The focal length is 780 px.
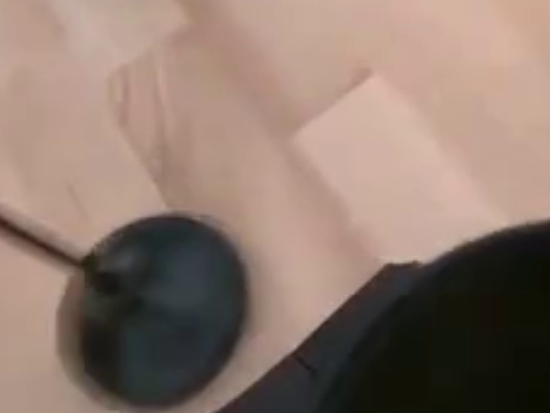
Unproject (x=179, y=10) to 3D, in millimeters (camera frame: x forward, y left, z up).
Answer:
(349, 40, 85)

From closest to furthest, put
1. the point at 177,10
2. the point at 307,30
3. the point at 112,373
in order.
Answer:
1. the point at 112,373
2. the point at 307,30
3. the point at 177,10

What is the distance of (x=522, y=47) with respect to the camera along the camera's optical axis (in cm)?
28.1

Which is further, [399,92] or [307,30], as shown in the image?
[307,30]

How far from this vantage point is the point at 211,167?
31.3 cm

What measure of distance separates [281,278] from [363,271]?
1.18 inches

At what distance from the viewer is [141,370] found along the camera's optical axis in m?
0.28

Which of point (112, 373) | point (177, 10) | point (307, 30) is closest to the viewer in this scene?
point (112, 373)

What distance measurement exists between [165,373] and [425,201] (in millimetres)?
105

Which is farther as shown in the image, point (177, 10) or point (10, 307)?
point (177, 10)

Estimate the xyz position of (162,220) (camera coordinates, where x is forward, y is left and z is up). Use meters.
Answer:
(0.305, 0.040, -0.005)

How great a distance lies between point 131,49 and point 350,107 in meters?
0.11

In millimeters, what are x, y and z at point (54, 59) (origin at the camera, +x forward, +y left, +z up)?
(365, 95, 65)

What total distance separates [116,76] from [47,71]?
0.117ft

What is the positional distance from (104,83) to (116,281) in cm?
9.6

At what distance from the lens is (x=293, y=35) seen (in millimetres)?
322

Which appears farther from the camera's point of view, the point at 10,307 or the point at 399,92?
the point at 10,307

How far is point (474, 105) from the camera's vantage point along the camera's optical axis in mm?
279

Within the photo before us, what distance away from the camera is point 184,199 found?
1.021 ft

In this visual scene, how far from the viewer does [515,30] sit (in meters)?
0.28

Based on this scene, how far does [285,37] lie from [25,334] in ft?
0.49

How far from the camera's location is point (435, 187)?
274 millimetres

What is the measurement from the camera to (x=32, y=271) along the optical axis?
325 millimetres
